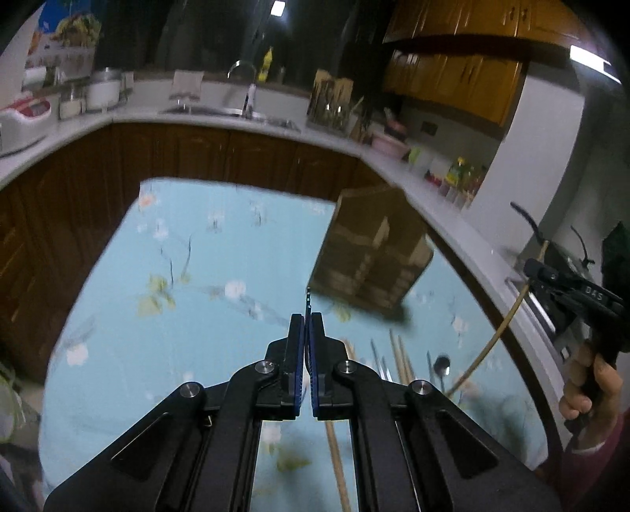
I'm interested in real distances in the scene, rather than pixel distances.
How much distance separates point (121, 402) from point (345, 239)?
0.328 metres

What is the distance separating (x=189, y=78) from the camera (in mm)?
1196

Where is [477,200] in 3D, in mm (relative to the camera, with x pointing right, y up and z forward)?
(763, 254, 841)

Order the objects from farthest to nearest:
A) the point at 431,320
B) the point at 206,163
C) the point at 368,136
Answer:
the point at 368,136 → the point at 206,163 → the point at 431,320

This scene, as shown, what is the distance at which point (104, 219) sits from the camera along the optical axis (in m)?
1.113

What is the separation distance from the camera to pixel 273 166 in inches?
49.15

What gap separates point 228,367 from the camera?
0.241 meters

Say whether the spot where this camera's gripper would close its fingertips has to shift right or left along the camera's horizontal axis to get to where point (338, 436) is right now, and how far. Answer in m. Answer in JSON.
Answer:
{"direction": "right", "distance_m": 0.038}

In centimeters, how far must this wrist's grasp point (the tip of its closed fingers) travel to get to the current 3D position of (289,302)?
21.7

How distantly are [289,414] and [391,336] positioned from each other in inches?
12.62

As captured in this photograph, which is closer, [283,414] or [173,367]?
[283,414]

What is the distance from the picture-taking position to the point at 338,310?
1.177 ft

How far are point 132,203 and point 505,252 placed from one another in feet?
6.299

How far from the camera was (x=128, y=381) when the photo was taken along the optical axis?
0.181 m

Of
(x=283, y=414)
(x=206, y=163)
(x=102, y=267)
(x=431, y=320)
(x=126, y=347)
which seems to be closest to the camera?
(x=283, y=414)

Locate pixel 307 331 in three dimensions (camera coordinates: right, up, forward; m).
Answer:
(0.002, -0.034, 0.111)

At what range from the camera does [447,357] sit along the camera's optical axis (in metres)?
0.336

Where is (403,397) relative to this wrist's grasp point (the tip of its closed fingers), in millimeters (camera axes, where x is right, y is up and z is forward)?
(34, -12, -64)

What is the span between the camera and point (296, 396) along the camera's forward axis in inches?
2.70

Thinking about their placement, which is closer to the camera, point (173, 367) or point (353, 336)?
point (173, 367)

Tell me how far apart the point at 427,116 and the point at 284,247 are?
1.734m

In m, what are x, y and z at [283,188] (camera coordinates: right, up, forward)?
(-0.114, 0.401, 1.346)

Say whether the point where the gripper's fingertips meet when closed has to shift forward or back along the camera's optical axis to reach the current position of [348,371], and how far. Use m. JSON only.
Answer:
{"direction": "back", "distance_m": 0.055}

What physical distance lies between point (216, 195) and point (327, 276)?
1.089ft

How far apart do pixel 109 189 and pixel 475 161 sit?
2.149m

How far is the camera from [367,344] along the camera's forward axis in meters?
0.323

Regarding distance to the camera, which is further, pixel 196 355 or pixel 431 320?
pixel 431 320
